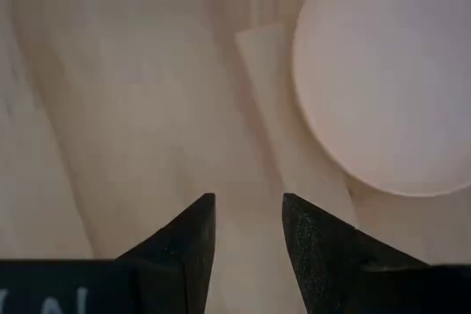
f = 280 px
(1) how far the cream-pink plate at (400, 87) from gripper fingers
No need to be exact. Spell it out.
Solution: seven inches
